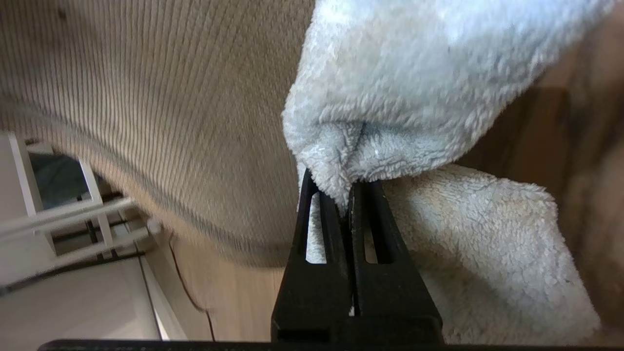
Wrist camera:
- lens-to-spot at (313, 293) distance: 3 inches.
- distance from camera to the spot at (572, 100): 6 inches.
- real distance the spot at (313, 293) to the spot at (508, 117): 6 inches.
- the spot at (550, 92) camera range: 6 inches.
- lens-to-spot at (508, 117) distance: 6 inches.
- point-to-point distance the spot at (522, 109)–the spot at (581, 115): 1 inch.
